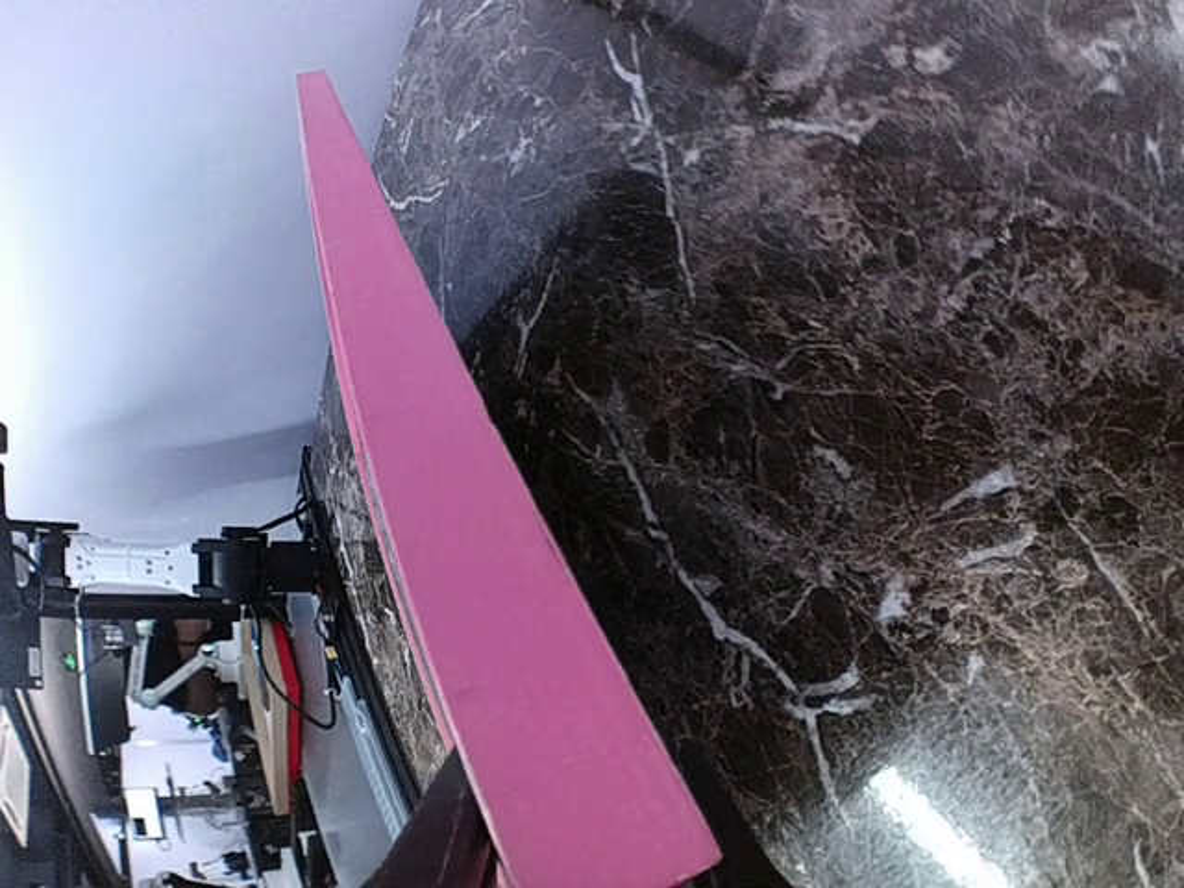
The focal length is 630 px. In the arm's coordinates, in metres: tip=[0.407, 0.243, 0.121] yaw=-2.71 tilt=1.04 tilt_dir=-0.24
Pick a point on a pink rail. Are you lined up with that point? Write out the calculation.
Pink rail: at (463, 555)
Spot straight below the gripper: (894, 652)
Gap right in the picture ≈ 0.006 m, ignoring height (the point only appears left of the landing spot because of the viewpoint)
Gap up in the picture ≈ 0.036 m
Picture right, in the arm's axes = (cos(yaw), sin(yaw)) = (cos(-2.71), sin(-2.71)) = (-0.908, -0.418)
Picture up, in the arm's axes = (-sin(yaw), cos(yaw)) = (0.418, -0.908)
Move = gap right * picture right + gap up * picture up = 0.006 * (-0.908, -0.418) + 0.036 * (0.418, -0.908) = (0.010, -0.035) m
New position = tip + move = (0.407, 0.243) + (0.010, -0.035) = (0.417, 0.208) m
Length of the move = sqrt(0.010^2 + (-0.035)^2) = 0.036 m
Lined up (within 0.02 m)? 0.036 >= 0.02, so no
